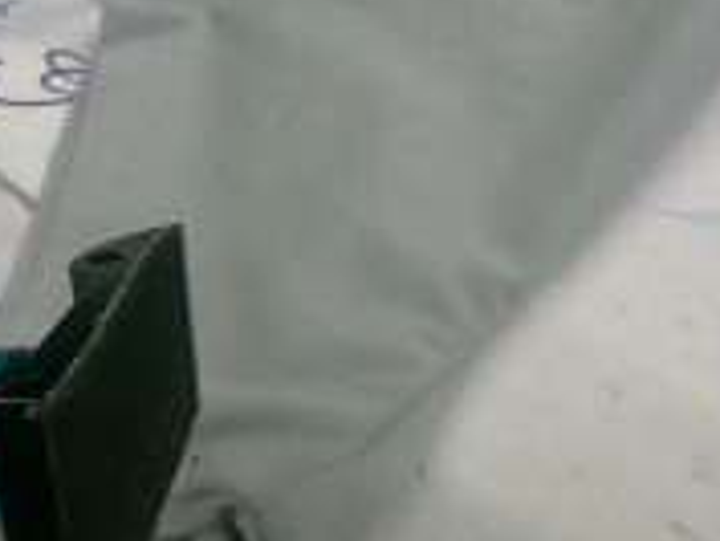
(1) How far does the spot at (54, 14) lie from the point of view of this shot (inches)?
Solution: 9.1
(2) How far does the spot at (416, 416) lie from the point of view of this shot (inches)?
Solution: 6.3
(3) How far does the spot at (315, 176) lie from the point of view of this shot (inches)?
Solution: 7.5
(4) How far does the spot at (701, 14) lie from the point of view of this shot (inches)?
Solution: 7.7
